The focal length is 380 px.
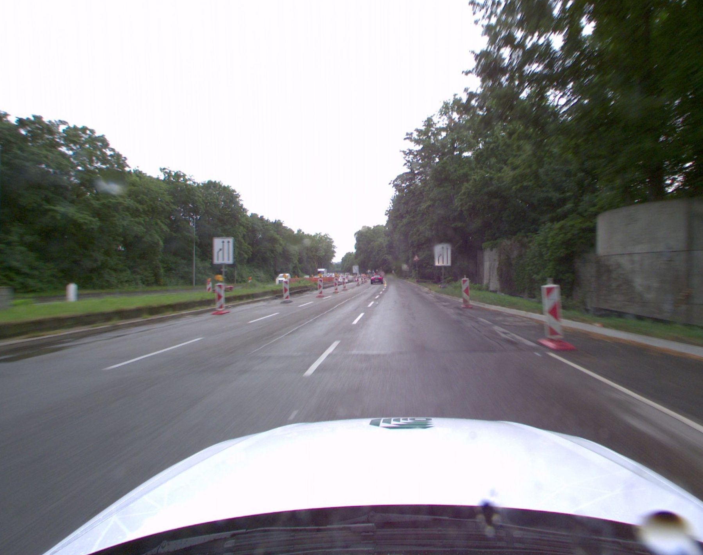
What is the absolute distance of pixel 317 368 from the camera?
254 inches

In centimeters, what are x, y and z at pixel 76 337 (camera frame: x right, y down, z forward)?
(-707, 154, 1091)

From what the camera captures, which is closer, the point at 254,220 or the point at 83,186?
the point at 83,186

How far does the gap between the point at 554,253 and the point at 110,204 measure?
36.0 m

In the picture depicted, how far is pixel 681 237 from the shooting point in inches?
387

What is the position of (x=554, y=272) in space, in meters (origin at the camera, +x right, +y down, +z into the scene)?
(10.74, -0.25, 18.95)

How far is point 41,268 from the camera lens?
1337 inches

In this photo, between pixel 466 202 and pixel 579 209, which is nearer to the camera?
pixel 579 209

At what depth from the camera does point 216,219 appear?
60018mm

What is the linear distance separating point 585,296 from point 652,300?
531cm

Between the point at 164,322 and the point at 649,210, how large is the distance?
53.8ft

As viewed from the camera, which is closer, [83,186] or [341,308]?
[341,308]

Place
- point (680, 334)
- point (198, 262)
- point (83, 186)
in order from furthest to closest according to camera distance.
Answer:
point (198, 262), point (83, 186), point (680, 334)

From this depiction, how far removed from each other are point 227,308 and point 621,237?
16787 millimetres

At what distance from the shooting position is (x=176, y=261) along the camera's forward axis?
5180 cm

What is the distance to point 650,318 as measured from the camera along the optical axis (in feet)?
33.9

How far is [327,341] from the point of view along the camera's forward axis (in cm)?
887

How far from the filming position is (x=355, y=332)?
32.7 ft

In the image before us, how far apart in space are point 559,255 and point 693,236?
31.9 feet

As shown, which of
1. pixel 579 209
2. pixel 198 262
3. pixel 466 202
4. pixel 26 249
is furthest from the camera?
pixel 198 262

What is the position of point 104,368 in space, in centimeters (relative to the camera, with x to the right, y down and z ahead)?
(-422, 157, 722)

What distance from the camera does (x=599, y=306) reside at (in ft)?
39.0

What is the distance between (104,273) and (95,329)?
33.1 meters
